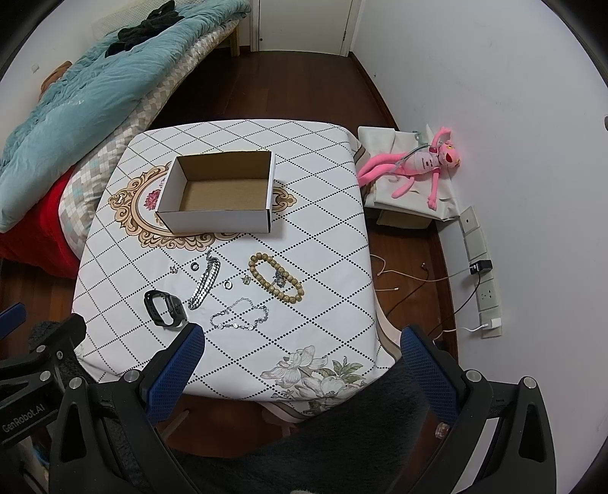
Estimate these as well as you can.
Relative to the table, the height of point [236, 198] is 0.0 inches.
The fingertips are 8.1 inches off the table.
